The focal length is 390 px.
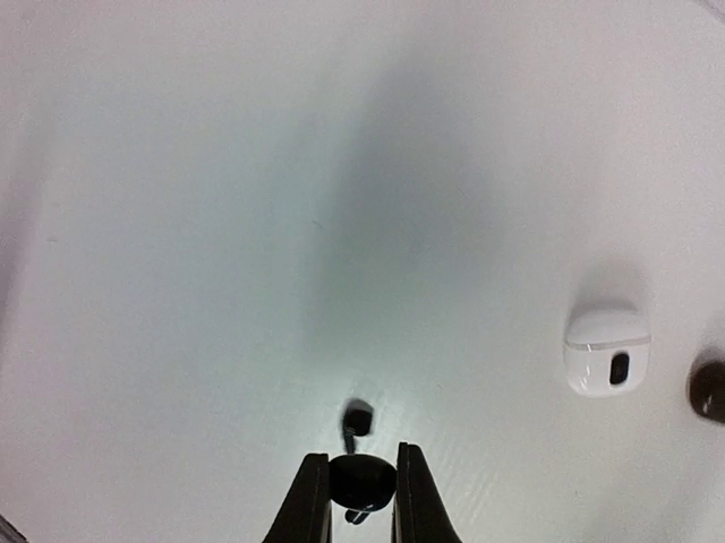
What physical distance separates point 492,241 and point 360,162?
0.083m

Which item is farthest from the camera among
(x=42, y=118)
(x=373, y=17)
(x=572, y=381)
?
(x=42, y=118)

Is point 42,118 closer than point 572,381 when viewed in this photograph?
No

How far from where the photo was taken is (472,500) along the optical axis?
0.653 ft

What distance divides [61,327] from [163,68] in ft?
0.647

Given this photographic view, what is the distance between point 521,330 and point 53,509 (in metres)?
0.404

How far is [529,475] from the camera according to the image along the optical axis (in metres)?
0.196

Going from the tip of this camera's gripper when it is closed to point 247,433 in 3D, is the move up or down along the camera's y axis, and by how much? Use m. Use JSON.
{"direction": "down", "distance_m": 0.044}

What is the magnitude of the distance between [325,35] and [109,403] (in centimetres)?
28.0

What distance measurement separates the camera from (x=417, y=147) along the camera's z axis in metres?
0.204

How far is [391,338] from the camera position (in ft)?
0.671

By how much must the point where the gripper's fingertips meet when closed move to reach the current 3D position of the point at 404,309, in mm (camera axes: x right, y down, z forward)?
(27, -33, 111)

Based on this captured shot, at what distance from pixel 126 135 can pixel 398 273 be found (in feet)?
0.659

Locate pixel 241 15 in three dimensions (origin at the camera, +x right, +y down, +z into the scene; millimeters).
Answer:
(-76, -173, 215)

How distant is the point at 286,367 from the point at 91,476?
0.644 feet

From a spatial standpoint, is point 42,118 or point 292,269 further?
point 42,118

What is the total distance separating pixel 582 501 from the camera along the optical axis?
0.631 ft

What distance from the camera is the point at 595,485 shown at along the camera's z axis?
19.2cm

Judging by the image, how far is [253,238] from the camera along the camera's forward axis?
0.695 feet

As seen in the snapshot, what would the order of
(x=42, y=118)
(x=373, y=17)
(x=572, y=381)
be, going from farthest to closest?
(x=42, y=118), (x=373, y=17), (x=572, y=381)

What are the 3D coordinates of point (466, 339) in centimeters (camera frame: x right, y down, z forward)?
(6.0, 3.6, 20.1)

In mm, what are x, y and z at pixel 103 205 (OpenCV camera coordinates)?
(-169, -45, 222)

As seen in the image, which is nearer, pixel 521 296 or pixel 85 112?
pixel 521 296

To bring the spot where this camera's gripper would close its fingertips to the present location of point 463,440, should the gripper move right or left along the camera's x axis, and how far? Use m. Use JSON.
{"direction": "right", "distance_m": 0.062}

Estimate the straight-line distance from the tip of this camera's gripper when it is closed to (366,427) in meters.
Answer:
0.111

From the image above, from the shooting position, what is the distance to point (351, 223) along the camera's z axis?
20.7 centimetres

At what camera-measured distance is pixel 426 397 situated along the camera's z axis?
0.664ft
